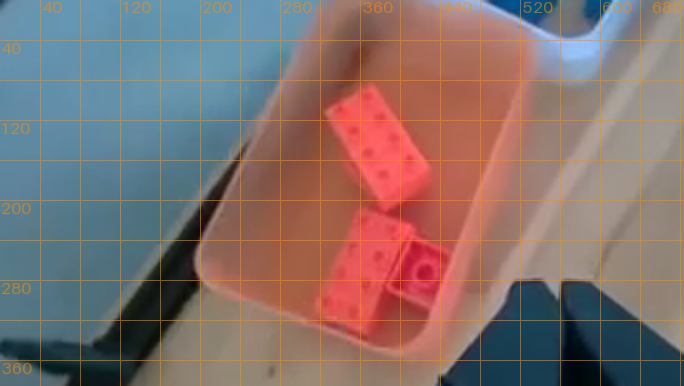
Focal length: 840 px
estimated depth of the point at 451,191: 47.4 cm
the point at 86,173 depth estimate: 154.7 cm
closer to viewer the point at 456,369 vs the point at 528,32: The point at 456,369
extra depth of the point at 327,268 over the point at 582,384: 39.4 cm
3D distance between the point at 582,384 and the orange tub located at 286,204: 41.1 cm
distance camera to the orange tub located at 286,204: 48.9 cm
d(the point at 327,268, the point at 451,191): 8.2 cm
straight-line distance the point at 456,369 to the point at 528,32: 37.5 cm
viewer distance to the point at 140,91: 158.9 cm
